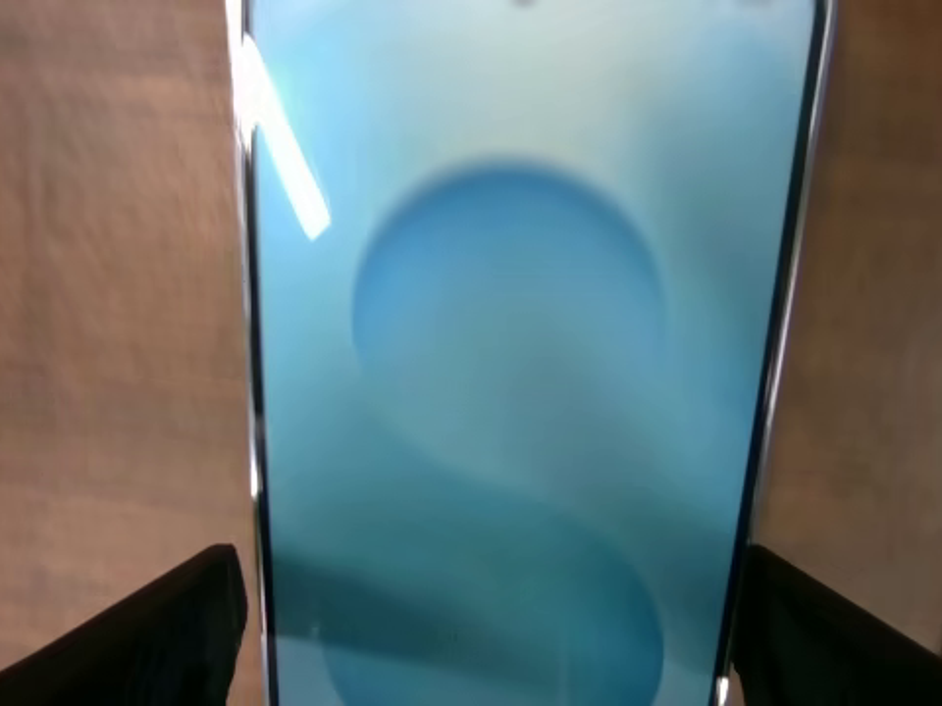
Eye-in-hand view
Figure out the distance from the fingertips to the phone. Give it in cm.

6.0 cm

